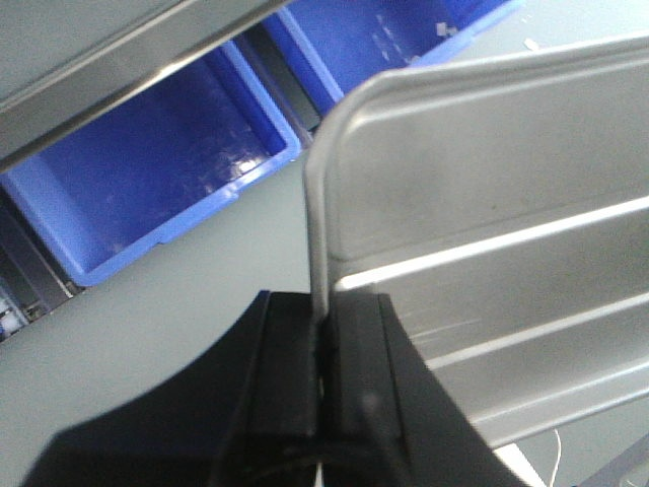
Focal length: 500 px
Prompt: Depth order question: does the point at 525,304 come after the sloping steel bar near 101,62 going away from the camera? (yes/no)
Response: No

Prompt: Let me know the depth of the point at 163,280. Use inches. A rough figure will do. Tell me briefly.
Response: In camera coordinates, the point at 163,280 has a depth of 36 inches.

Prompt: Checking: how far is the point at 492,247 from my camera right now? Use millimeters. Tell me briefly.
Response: The estimated depth of the point at 492,247 from the camera is 170 millimeters.

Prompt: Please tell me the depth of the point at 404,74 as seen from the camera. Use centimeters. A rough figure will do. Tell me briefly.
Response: Seen from the camera, the point at 404,74 lies at a depth of 12 centimeters.

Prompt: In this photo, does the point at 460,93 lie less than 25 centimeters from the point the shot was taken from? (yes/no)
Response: Yes

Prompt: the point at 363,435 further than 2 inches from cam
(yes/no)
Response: Yes

